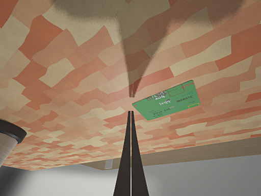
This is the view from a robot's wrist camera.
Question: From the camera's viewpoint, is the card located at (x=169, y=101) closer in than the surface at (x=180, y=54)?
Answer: nope

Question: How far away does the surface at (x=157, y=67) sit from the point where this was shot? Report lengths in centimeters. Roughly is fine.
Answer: Maybe 12 cm.

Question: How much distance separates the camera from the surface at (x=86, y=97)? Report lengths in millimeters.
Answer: Roughly 156 mm.

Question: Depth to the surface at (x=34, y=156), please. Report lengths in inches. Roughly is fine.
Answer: The surface at (x=34, y=156) sits about 16 in away.

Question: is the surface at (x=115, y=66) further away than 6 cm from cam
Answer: yep

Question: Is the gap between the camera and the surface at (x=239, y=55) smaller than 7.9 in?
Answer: yep

